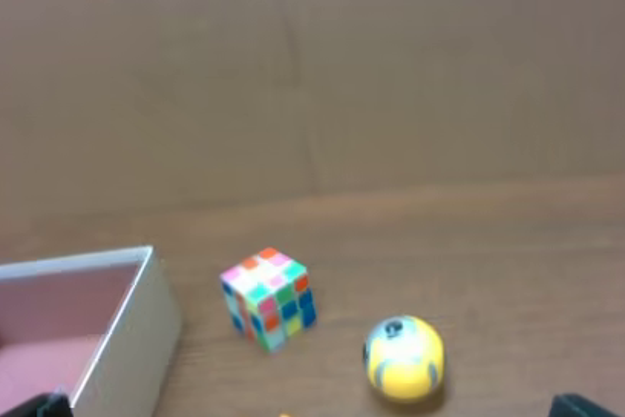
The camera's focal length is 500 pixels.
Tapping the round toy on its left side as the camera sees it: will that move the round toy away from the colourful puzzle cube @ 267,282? Yes.
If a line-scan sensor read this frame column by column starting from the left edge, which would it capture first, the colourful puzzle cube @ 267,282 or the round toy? The colourful puzzle cube.
